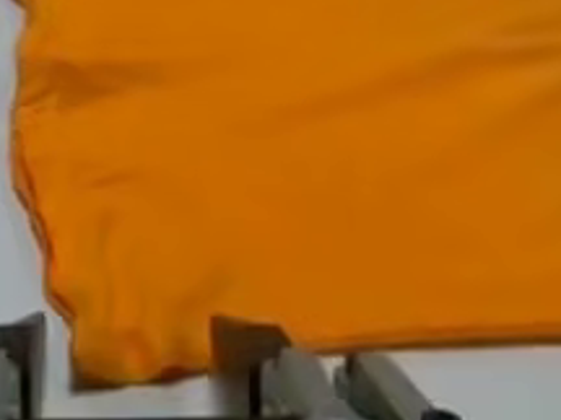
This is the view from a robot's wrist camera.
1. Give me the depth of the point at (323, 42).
roughly 453 millimetres
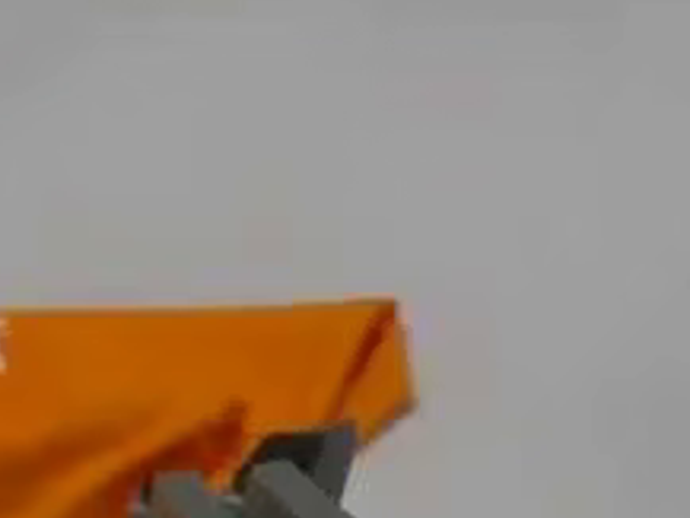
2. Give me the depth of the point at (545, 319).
roughly 386 millimetres
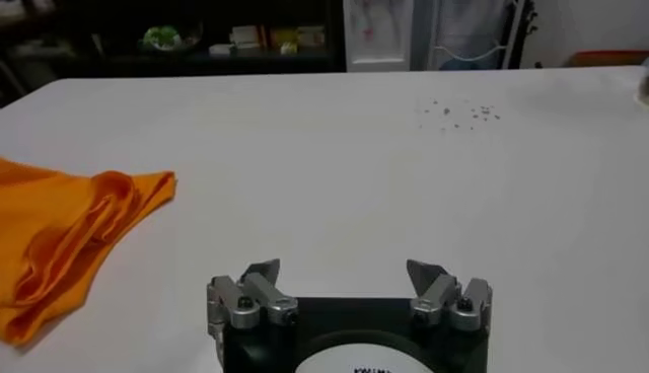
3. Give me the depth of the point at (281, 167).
roughly 428 millimetres
